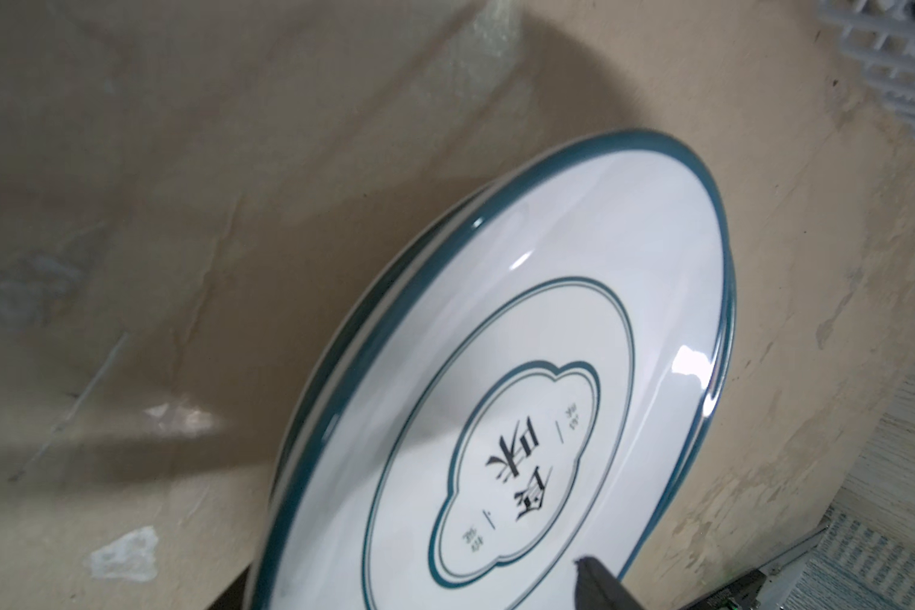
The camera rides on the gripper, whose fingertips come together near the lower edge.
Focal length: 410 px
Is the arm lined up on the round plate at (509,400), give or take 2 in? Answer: Yep
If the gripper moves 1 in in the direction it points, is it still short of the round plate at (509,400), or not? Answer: Yep
